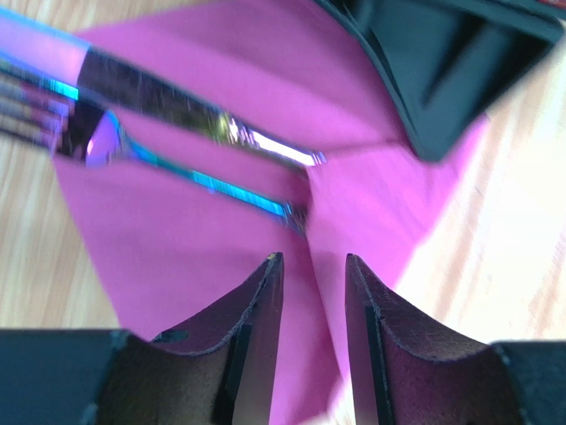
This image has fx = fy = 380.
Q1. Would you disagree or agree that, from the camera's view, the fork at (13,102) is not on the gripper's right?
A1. agree

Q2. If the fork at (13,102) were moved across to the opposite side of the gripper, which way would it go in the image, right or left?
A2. right

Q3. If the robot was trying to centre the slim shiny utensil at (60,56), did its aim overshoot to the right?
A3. yes

